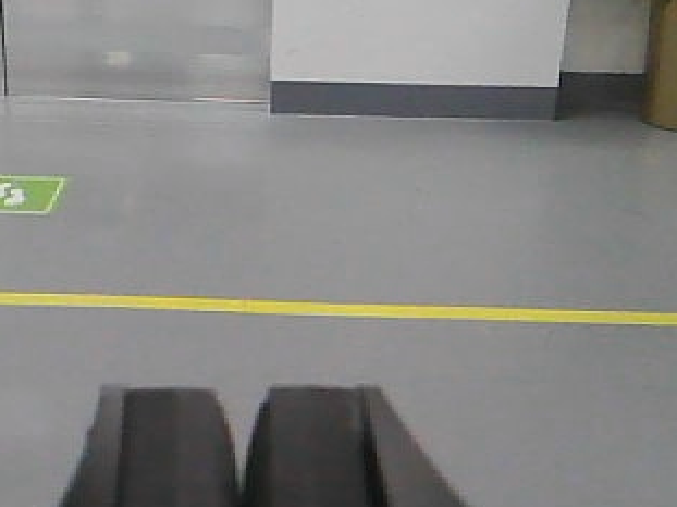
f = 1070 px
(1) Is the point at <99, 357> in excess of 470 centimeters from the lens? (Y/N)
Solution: N.
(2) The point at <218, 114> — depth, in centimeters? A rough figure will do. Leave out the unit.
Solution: 342
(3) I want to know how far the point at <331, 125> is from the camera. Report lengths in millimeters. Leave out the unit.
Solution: 3391
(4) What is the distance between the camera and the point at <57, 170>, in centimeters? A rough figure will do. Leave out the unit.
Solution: 287
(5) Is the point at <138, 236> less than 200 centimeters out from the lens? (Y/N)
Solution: N.
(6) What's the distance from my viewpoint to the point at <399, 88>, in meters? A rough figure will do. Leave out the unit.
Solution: 3.55
